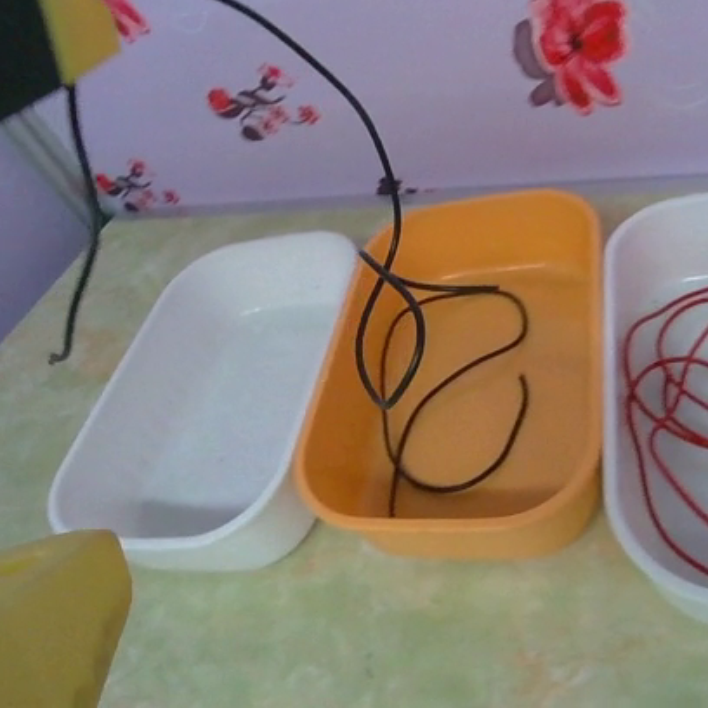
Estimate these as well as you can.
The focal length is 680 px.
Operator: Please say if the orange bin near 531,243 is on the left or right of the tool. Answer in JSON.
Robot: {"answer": "right"}
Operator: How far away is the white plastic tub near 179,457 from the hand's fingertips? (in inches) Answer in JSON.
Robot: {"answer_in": 17.2}
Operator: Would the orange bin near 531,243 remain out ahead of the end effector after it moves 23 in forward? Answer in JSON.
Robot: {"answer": false}
